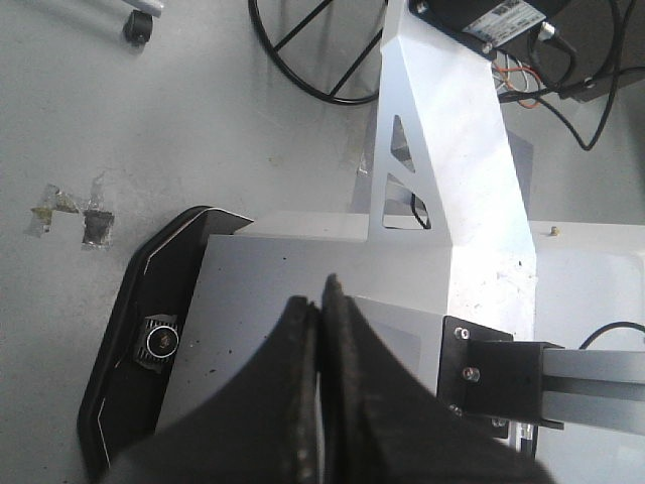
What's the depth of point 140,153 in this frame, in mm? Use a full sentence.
From the lens, point 140,153 is about 1003 millimeters away.
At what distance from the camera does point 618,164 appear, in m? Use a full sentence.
The distance between the lens and point 618,164 is 1.945 meters.
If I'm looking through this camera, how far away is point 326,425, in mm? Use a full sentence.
Point 326,425 is at a depth of 101 millimeters.
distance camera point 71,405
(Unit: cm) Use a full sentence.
Relative to the camera, point 71,405 sits at a depth of 84.9 centimeters.
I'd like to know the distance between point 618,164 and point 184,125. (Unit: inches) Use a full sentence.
The vector from point 618,164 to point 184,125 has a length of 66.7 inches.
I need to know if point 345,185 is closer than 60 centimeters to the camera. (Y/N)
N
